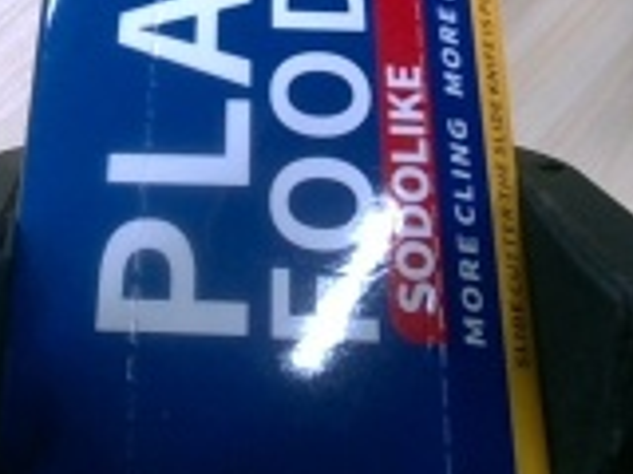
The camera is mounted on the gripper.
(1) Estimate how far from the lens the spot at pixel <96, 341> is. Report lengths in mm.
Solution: 83 mm
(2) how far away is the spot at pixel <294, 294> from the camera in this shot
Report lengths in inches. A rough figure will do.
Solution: 3 in
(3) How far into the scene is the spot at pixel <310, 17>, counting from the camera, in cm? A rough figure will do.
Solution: 10 cm
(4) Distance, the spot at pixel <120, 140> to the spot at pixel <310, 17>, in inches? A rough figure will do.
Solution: 1 in
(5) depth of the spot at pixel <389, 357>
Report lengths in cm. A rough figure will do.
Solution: 9 cm
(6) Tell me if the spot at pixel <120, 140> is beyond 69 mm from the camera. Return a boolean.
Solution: true
